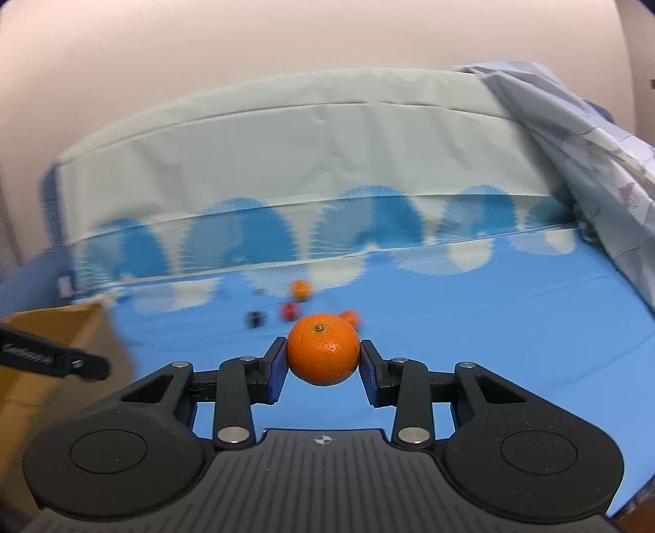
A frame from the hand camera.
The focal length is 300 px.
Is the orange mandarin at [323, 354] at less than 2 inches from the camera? nope
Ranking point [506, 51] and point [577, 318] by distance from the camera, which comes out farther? Point [506, 51] is the farther one.
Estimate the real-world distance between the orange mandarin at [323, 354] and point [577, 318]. About 19.9 inches apart.
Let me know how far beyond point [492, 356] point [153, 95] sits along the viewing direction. Roughly 10.5 inches.
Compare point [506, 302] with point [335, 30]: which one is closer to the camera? Point [506, 302] is the nearer one.
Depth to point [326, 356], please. The camera is 4.8 inches from point [326, 356].
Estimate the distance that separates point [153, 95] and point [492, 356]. Estimated: 37.6 inches.
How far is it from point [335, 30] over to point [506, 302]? Roughly 30.1 inches in a straight line.
